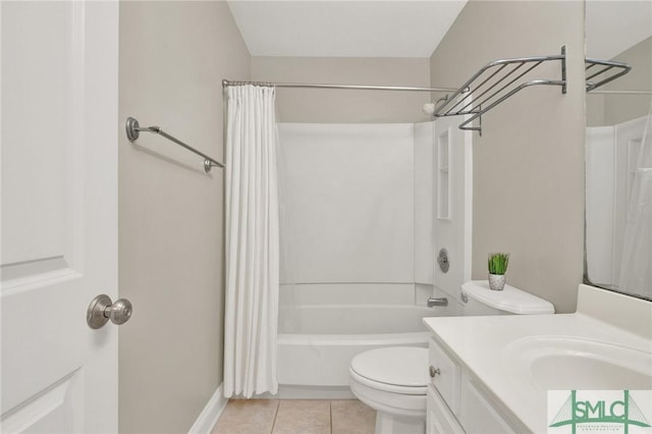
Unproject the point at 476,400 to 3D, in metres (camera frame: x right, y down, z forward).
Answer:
(0.33, 0.40, 0.69)

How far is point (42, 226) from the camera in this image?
48 centimetres

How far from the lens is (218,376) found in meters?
1.84

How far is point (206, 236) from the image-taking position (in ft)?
5.40

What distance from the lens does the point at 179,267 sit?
1345 mm

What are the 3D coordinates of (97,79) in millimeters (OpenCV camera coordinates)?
(-429, -257, 592)

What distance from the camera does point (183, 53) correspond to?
4.49 ft

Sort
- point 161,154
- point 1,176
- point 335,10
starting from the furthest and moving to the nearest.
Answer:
1. point 335,10
2. point 161,154
3. point 1,176

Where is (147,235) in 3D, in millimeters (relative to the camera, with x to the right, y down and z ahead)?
(-621, 65, 1097)

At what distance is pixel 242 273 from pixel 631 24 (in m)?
1.86

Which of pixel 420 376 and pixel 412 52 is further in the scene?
pixel 412 52

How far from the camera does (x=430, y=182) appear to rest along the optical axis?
251 cm

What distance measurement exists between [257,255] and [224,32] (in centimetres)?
137

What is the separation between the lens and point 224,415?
1.81 m

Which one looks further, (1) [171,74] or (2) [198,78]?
(2) [198,78]

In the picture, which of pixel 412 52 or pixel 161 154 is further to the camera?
pixel 412 52

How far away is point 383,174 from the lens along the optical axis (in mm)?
2602

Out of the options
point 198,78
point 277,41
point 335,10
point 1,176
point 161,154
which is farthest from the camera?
point 277,41

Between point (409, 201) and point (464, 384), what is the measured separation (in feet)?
6.37

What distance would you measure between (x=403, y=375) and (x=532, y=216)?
0.87 metres

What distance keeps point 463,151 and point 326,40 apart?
4.41 feet

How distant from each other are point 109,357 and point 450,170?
2.02 metres

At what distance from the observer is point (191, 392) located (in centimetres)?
147
